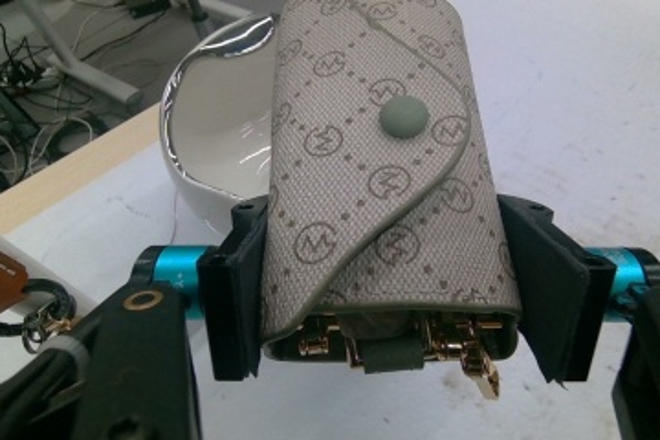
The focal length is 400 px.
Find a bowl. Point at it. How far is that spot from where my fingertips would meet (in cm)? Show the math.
Where the fingertips would meet: at (388, 242), depth ~ 11.2 cm
Bowl: at (215, 138), depth ~ 23.9 cm
Forward = object depth - fingertip depth = 23.9 - 11.2 = 12.7 cm
Right of the fingertips ~ -9.2 cm
Down from the fingertips ~ -5.5 cm
Total distance = sqrt(forward**2 + right**2 + down**2) = sqrt(12.7**2 + (-9.2)**2 + (-5.5)**2) = 16.6 cm
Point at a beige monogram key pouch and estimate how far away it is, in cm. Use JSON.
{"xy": [380, 173], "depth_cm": 9.2}
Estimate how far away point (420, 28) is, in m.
0.124
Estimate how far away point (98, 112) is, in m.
1.383
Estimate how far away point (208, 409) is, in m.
0.208
